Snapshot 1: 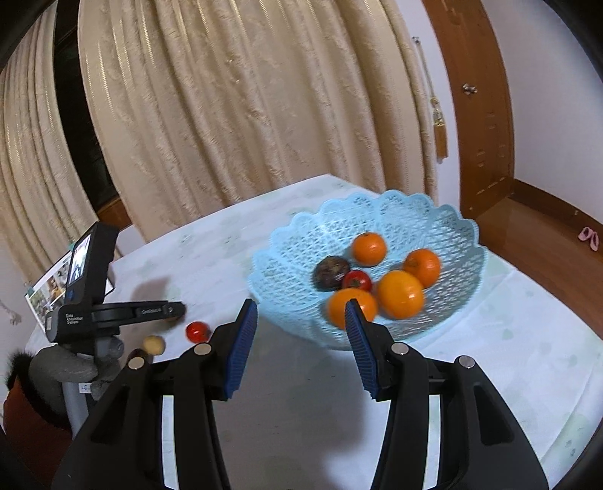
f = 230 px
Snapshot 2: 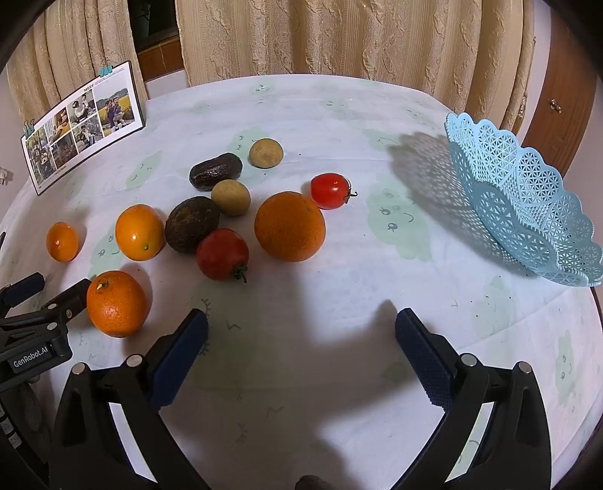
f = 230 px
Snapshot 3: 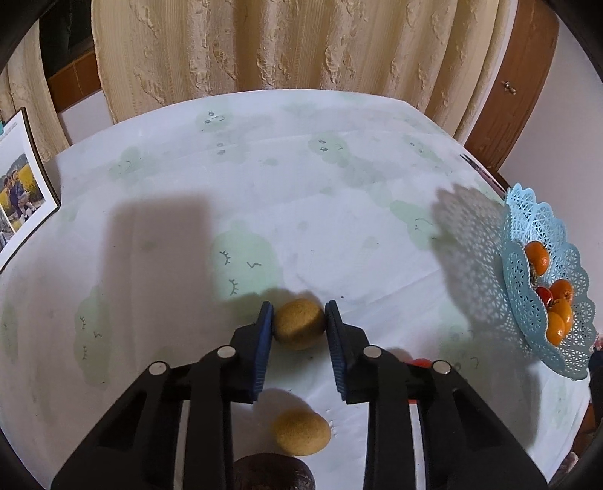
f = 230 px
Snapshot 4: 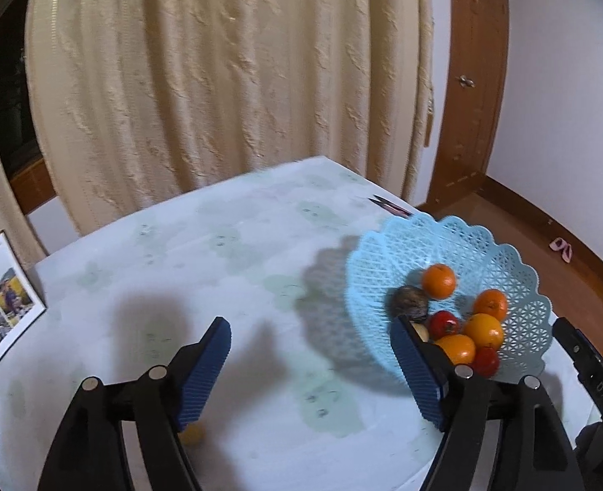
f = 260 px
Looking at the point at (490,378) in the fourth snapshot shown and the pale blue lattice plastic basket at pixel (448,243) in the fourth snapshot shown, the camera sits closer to the point at (490,378) in the fourth snapshot shown.
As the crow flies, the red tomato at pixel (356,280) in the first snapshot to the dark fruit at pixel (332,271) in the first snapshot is 1.2 inches.
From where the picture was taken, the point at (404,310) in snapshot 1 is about 6.4 inches away.
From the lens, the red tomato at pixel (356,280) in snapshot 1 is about 7.9 inches away.
